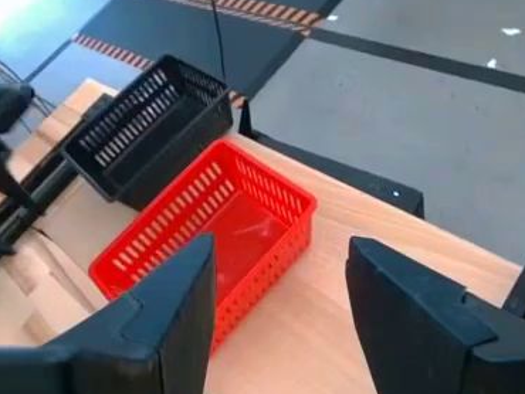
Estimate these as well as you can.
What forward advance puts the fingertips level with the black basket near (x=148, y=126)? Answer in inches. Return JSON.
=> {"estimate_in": 16.3}
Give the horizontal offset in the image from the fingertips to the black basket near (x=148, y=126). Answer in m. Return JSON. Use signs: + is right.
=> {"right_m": -0.123}
